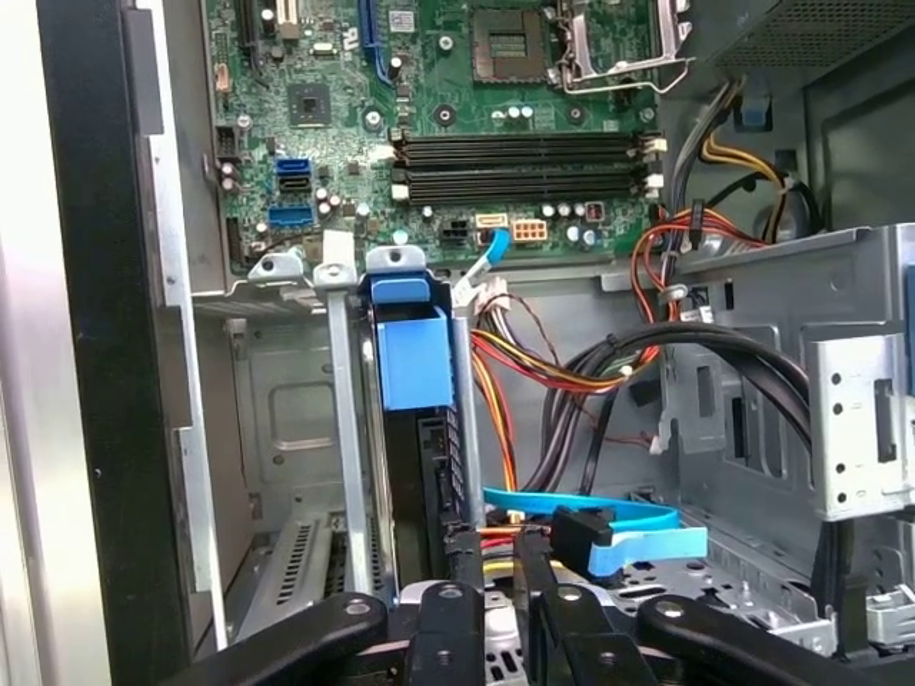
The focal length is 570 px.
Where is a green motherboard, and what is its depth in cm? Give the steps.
Location: (319, 82)
Edges: (217, 136), (656, 124)
Apparent size = √((656 - 217)² + (136 - 124)²) = 439 px
True size ≈ 24.5 cm
Distance = focal length · true size / apparent size = 570 · 24.5 / 439 = 31.8 cm
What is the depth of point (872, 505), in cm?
19.2
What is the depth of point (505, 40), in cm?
31.7
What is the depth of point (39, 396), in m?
0.298
